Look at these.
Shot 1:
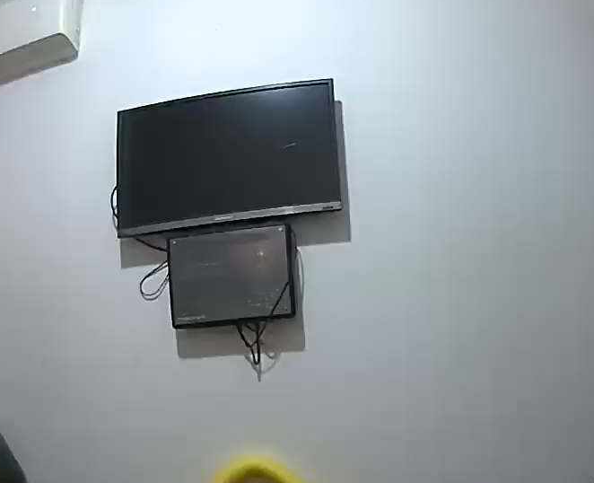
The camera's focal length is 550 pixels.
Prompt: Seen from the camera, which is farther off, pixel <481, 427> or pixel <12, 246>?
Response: pixel <12, 246>

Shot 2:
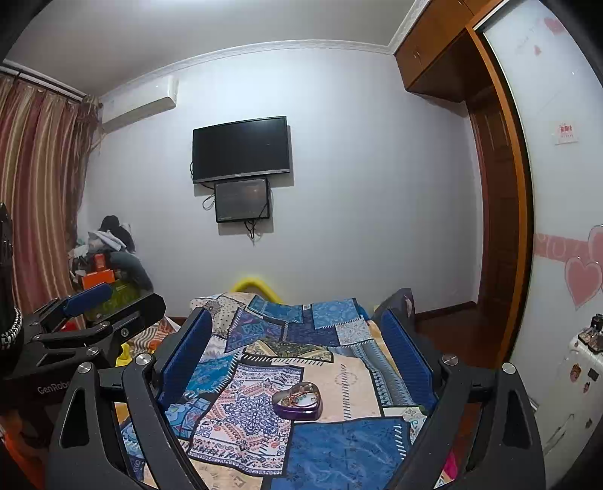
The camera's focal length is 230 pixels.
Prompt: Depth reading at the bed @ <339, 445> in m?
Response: 0.3

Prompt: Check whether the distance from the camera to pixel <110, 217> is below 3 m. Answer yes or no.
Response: Yes.

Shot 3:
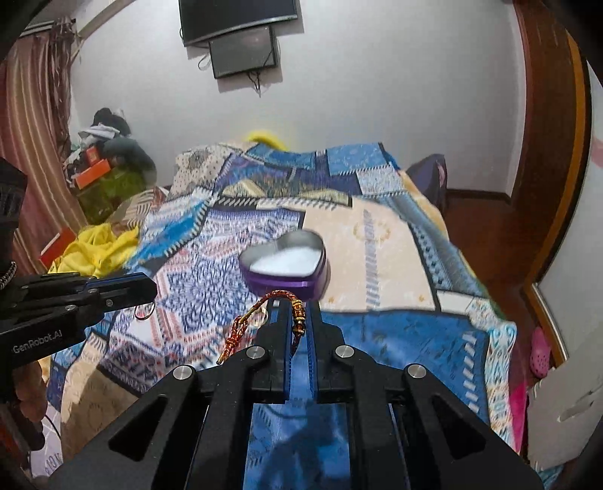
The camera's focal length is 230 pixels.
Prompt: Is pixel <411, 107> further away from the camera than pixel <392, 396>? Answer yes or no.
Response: Yes.

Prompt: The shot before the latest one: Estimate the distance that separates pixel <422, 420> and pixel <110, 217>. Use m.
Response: 2.4

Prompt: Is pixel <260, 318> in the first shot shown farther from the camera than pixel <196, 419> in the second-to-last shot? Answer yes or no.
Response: Yes.

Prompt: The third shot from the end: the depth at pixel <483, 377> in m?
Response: 1.6

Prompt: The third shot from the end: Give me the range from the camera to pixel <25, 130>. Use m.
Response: 1.9

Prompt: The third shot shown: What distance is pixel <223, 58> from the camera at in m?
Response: 1.0

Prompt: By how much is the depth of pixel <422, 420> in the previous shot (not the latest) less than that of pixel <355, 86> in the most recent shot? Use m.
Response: 0.8

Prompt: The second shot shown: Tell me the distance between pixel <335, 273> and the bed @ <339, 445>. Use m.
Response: 1.5

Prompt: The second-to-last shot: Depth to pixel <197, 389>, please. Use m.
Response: 0.4

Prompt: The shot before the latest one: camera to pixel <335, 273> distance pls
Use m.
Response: 1.7

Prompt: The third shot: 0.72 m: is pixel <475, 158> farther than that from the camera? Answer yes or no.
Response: Yes.

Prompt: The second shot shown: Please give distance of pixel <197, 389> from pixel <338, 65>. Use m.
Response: 2.2

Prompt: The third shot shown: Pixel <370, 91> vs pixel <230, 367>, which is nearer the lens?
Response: pixel <230, 367>

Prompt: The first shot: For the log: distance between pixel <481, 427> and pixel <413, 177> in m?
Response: 0.8

